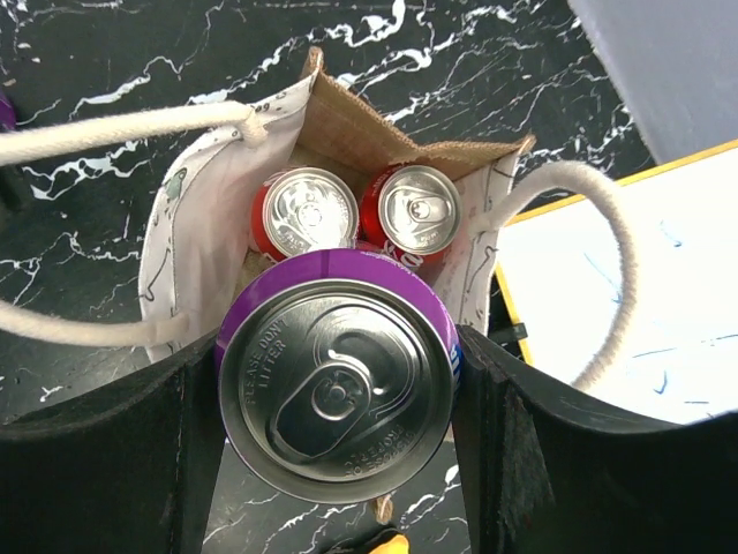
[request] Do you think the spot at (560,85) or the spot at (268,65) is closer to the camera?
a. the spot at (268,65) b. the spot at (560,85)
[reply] a.
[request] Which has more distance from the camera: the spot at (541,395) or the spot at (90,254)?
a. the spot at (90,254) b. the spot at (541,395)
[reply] a.
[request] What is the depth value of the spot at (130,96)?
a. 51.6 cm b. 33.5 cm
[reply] b.
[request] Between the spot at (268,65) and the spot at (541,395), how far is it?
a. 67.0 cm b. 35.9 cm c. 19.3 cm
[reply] b.
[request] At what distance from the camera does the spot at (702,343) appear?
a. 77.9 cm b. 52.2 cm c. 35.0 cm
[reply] c.
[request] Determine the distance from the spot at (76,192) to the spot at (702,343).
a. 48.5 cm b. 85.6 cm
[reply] a.
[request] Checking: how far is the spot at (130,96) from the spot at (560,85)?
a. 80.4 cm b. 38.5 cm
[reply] b.
